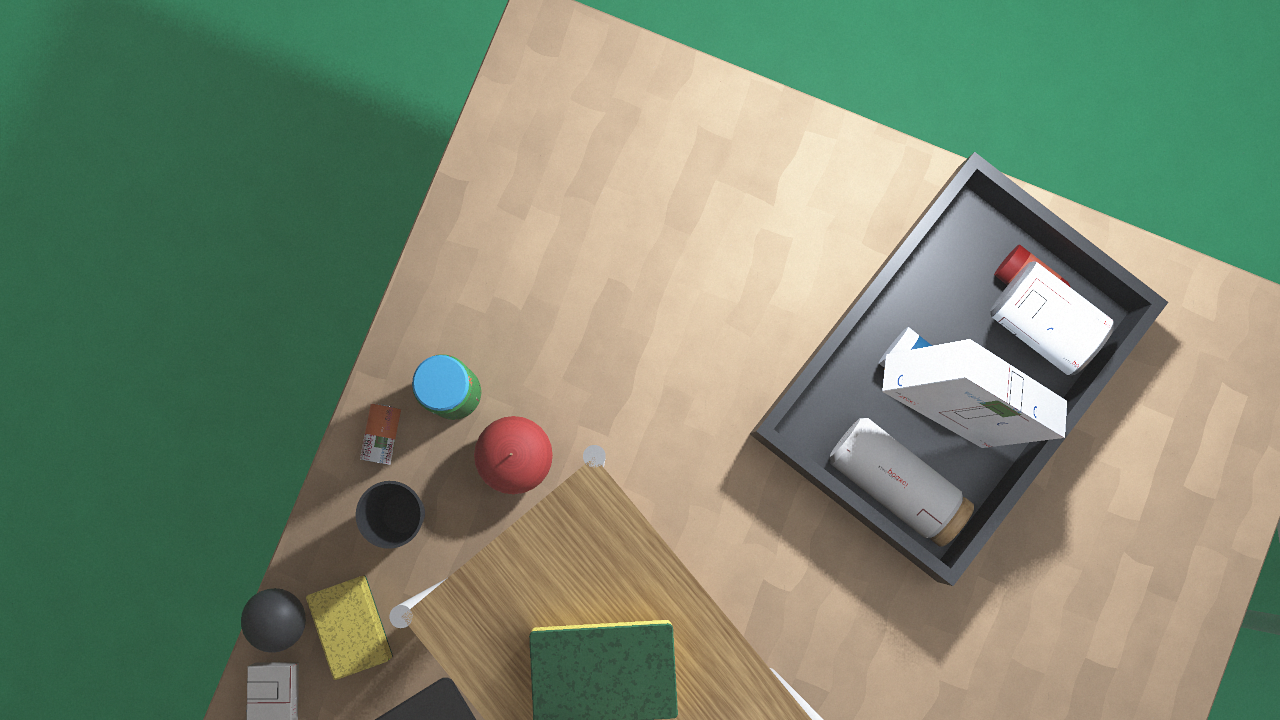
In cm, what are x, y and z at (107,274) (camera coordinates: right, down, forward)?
(-88.6, -14.2, 254.3)

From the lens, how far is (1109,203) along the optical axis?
8.527 feet

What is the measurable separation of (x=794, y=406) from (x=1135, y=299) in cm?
38.3

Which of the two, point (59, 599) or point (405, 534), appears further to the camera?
point (59, 599)

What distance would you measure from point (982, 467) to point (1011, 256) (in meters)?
0.23

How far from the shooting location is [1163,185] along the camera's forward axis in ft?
8.54

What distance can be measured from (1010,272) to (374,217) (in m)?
1.25

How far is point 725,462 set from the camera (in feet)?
5.48

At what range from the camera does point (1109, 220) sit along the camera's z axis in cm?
170.5

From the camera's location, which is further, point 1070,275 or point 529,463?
point 1070,275

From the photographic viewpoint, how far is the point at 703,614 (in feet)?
3.91

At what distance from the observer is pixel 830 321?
1687 mm

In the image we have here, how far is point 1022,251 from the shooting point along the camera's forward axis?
1.66 meters

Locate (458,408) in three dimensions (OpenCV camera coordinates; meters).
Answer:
(-0.182, 0.049, 1.536)

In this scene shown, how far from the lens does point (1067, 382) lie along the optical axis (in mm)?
1685

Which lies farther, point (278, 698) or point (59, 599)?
point (59, 599)

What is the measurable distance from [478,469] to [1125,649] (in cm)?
72.8
